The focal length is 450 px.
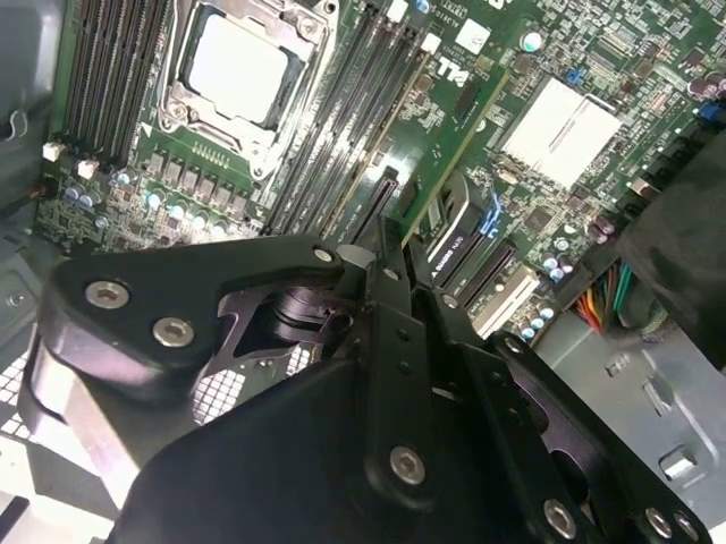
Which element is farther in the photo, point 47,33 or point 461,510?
point 47,33

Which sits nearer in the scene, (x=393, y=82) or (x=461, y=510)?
(x=461, y=510)

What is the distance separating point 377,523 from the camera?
61mm

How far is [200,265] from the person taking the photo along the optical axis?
0.296ft

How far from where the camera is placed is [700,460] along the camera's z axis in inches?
6.85

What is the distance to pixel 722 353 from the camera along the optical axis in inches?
6.34

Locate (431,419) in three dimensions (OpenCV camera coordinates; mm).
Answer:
(12, 26, 76)

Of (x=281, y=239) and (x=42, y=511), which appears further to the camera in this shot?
(x=42, y=511)

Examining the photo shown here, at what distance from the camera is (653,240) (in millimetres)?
211

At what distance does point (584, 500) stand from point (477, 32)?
0.202 meters

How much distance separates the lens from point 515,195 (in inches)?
9.99

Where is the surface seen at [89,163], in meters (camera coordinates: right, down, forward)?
(-0.152, -0.059, 0.249)

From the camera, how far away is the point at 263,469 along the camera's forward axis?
0.063 metres

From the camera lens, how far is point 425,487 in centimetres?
6.3

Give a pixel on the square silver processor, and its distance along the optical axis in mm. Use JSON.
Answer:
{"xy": [236, 67], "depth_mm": 225}

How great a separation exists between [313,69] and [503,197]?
0.406 ft

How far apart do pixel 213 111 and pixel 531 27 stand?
0.540 feet

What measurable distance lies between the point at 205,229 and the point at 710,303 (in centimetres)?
26.0
